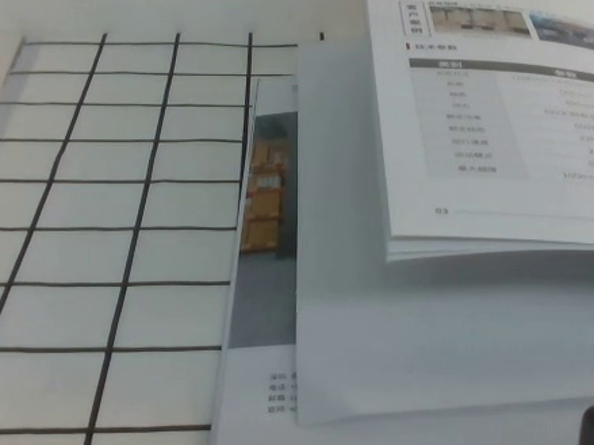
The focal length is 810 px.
Find the orange-and-grey picture strip and give the pixel. (Use "absent" if it's out of view.)

x=267, y=187

Tell me how far into the scene point x=25, y=391 sits, measured from the camera. Round it. Don't use digits.

Thirty-two centimetres

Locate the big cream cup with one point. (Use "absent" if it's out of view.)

absent

Estimate the distance from the camera to point x=112, y=424. Round it. Don't use digits.

Thirty-one centimetres

